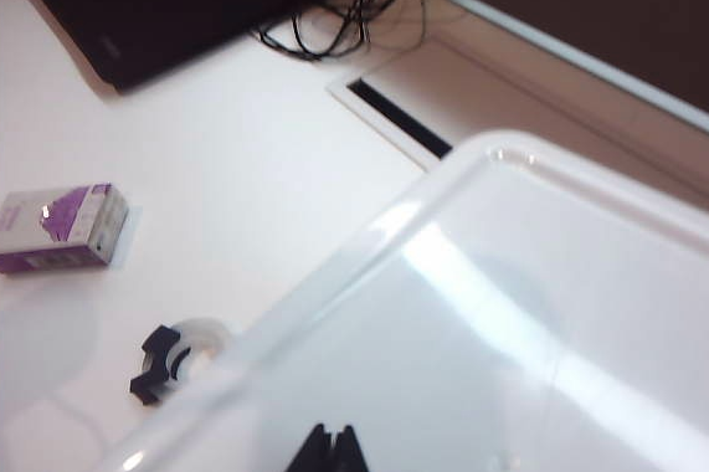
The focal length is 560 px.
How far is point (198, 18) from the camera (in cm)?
52.1
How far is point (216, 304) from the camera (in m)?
0.340
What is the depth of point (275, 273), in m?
0.349
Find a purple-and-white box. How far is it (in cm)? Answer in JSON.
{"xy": [67, 227], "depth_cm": 35.7}
